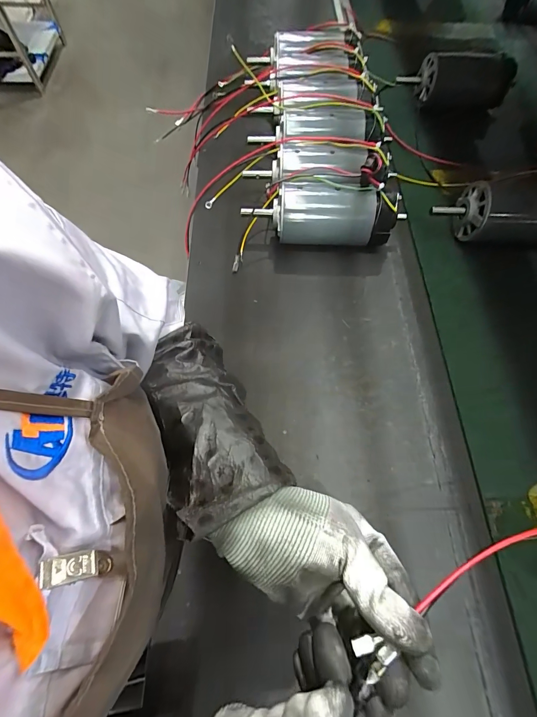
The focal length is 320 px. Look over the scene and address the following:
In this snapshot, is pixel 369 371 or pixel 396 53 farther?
pixel 396 53

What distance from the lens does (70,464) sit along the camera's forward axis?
16.2 centimetres

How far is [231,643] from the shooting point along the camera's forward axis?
11.80 inches

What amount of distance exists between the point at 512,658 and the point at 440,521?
0.398ft

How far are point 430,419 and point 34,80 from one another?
2.67m

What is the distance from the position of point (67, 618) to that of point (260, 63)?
86.1 cm

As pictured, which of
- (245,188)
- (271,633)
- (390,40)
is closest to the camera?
(271,633)

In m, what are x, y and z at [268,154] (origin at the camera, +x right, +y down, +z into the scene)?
(0.000, -0.323, 0.511)

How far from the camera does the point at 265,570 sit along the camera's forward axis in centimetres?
20.3

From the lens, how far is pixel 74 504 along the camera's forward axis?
15.6cm

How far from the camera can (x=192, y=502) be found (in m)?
0.21

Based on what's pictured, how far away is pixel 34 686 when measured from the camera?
0.15 metres

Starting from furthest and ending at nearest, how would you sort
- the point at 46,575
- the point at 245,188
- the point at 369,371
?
the point at 245,188, the point at 369,371, the point at 46,575

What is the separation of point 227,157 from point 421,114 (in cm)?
40.2

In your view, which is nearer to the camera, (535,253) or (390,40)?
(535,253)

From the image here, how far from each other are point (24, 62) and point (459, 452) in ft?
8.90

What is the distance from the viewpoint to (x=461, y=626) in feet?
1.00

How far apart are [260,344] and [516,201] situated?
17.39 inches

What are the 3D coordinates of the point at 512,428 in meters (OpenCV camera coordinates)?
(0.293, 0.084, 0.388)

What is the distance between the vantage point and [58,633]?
0.16m

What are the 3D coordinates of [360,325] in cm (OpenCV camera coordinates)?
(12.4, -4.5, 43.8)

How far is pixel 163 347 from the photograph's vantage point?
290 mm

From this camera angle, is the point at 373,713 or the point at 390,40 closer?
the point at 373,713
